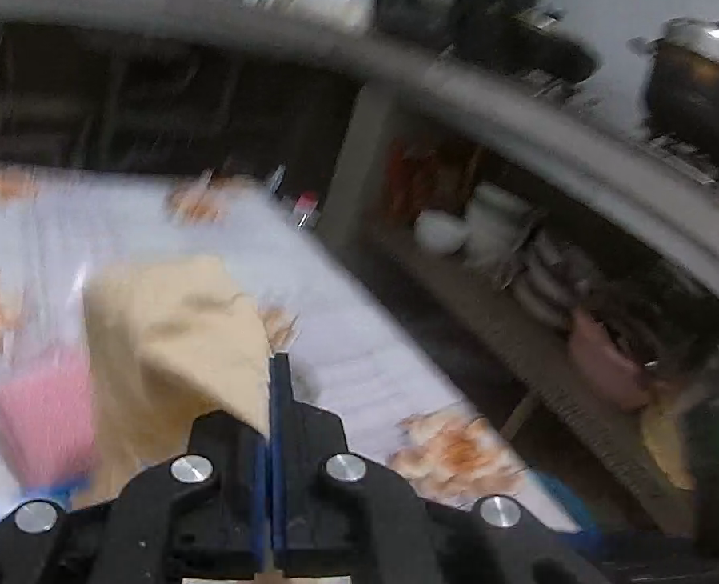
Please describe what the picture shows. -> A black gripper holds a beige cloth above a white floral-patterned surface, with shelves of kitchenware in the background.
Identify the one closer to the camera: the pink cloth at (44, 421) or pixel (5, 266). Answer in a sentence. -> In the depth comparison of the pink cloth at (44, 421) and pixel (5, 266), the closer one is the pink cloth at (44, 421).
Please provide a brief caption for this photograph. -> Gripper holding a beige cloth
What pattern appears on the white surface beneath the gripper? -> Orange and brown flowers
